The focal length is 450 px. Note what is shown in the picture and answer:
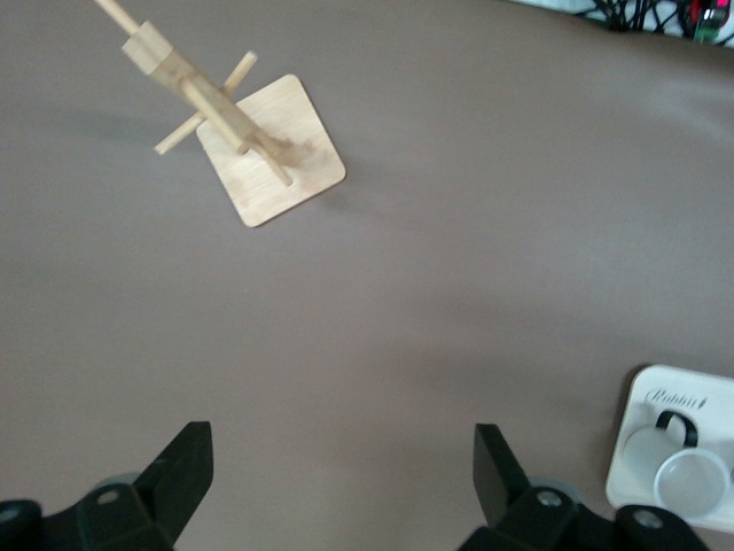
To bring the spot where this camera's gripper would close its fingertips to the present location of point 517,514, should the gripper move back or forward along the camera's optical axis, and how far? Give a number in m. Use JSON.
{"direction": "back", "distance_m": 0.064}

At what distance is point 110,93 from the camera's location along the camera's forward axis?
0.626 m

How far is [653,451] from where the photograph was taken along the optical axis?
592mm

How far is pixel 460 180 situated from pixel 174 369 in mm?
499

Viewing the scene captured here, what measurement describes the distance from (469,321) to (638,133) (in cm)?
35.1

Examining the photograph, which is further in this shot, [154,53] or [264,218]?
[264,218]

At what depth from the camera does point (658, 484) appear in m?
0.616

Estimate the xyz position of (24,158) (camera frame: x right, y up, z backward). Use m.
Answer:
(-0.499, 0.175, -0.636)

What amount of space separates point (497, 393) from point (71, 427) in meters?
0.641

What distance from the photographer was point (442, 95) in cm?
61.6

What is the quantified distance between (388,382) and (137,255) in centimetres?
41.1

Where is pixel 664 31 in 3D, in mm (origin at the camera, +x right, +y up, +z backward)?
(404, 342, -606)

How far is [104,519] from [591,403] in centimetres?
68.3

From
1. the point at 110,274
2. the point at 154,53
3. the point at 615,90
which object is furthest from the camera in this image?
the point at 110,274

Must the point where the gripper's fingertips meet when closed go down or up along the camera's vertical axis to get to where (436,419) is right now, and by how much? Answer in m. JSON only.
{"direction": "down", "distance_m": 0.143}

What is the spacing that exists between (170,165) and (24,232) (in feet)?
0.783

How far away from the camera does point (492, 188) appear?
2.054 feet

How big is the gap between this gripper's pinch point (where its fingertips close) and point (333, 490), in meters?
0.565

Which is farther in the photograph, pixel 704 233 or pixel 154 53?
pixel 704 233

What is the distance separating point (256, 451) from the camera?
665 millimetres

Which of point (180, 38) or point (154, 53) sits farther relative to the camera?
point (180, 38)

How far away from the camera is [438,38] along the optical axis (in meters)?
0.608

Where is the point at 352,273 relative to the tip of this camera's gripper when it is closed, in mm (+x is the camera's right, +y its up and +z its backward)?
(-16, 72, -476)

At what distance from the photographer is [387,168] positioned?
0.627m

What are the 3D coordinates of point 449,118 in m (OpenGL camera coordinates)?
(0.109, 0.225, -0.619)

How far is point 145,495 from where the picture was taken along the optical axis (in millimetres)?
113

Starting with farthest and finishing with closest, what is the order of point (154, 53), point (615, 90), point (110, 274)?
point (110, 274) → point (615, 90) → point (154, 53)
